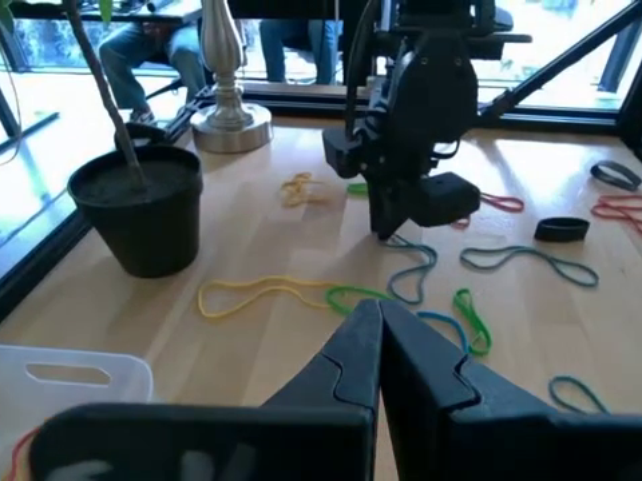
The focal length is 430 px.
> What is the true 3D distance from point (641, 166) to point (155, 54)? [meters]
Just about 2.872 m.
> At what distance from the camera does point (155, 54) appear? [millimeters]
2794 mm.
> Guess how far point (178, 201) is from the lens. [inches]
15.5 in or so.
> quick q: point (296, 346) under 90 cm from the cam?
Yes
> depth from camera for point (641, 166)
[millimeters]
Roughly 624 mm.
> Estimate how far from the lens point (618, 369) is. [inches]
Its depth is about 13.7 in.
